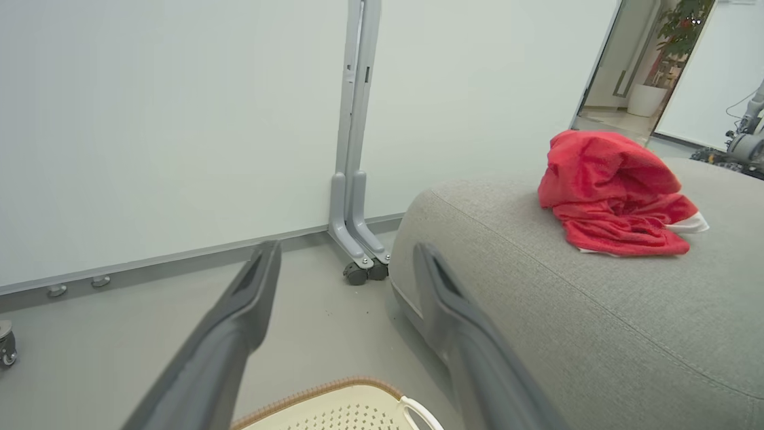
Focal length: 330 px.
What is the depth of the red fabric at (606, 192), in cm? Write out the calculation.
Actual size: about 19.8 cm
Edges: (543, 177), (695, 213)
Apparent size = sqrt((695 - 543)^2 + (213 - 177)^2) = 156 px
Distance = focal length * actual size / apparent size = 330 * 19.8 / 156 = 41.9 cm
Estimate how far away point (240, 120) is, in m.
0.702
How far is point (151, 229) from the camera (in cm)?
72.3
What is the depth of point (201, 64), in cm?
61.8
